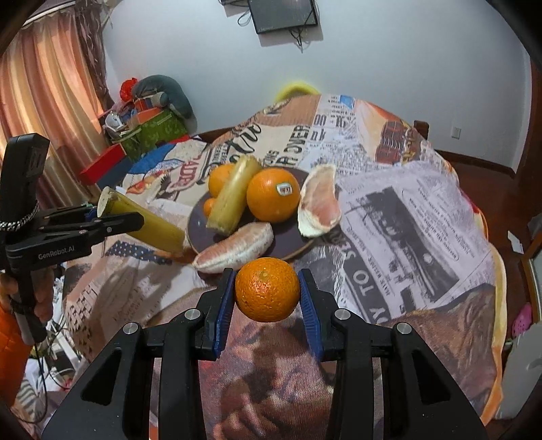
How far from the camera would you say pixel x=358, y=380 is? I need it in m. Answer: ~0.044 m
Estimate the distance that separates pixel x=190, y=102 and pixel x=231, y=139. I need it in m. Answer: ~1.386 m
which is deeper pixel x=190, y=102 or pixel x=165, y=214 Answer: Pixel x=190, y=102
Of pixel x=231, y=139 and pixel x=283, y=76, is the latter farther from the camera? True or false? Answer: True
Estimate the distance between the camera and pixel x=101, y=229. I need it in m. Answer: ~0.139 m
